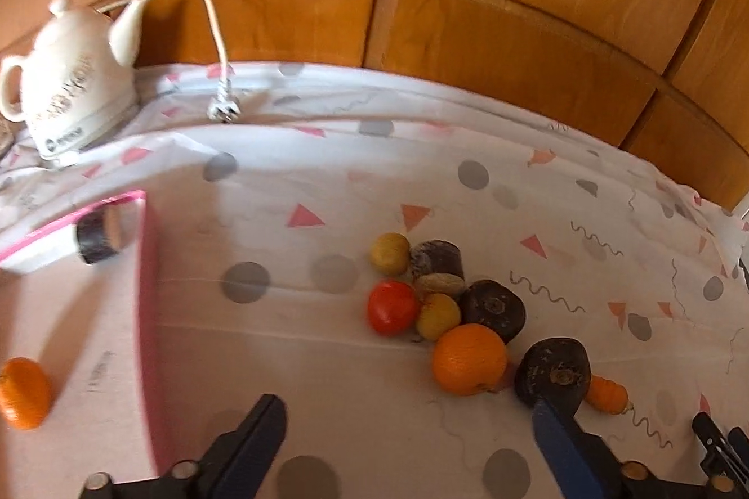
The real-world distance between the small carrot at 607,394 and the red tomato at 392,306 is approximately 15 cm.
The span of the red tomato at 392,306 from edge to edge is 3 cm.
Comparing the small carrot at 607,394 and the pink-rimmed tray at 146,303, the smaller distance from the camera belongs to the pink-rimmed tray.
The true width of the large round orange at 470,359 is 4 cm.
